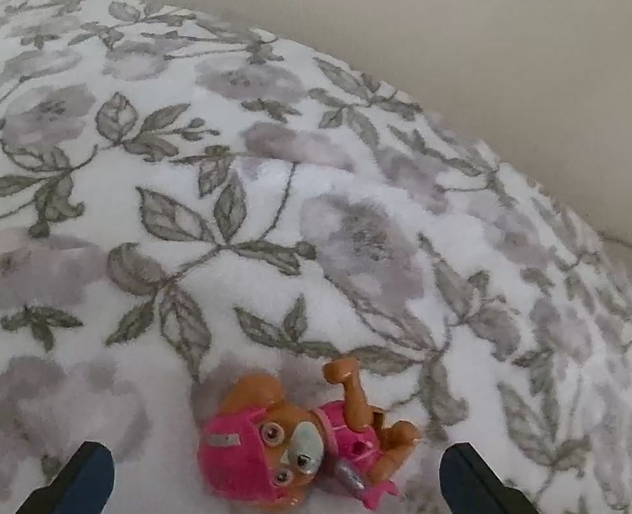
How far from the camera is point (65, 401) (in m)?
0.118

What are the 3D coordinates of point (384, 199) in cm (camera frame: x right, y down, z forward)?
(3.9, -3.3, 22.2)

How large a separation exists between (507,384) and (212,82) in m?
0.261

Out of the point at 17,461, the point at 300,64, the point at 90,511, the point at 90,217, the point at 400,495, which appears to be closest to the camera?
the point at 90,511

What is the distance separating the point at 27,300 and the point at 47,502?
0.100m

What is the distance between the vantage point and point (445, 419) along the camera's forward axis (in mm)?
167

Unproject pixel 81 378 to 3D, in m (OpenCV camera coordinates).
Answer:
(-0.088, 0.043, 0.125)

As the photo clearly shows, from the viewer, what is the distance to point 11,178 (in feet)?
0.531

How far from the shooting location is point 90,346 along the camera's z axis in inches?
5.20

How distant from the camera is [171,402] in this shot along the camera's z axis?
0.435ft

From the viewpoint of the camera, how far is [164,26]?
11.15 inches

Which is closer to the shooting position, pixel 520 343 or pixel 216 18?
pixel 520 343

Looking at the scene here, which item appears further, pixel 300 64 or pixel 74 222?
pixel 300 64

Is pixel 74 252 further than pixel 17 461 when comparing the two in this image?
Yes

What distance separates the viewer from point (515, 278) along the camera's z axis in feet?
0.776

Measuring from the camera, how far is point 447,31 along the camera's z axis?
0.969 feet

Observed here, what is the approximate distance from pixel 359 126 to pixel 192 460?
9.03 inches

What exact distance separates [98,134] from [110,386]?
146mm

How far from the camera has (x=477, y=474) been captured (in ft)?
0.276

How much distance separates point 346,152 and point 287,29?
18.0cm

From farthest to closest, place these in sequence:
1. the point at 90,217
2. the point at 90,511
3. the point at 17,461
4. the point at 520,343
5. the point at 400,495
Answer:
the point at 520,343, the point at 90,217, the point at 400,495, the point at 17,461, the point at 90,511

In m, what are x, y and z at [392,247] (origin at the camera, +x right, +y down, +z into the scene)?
(0.040, -0.006, 0.207)

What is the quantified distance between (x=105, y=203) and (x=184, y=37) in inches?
7.38
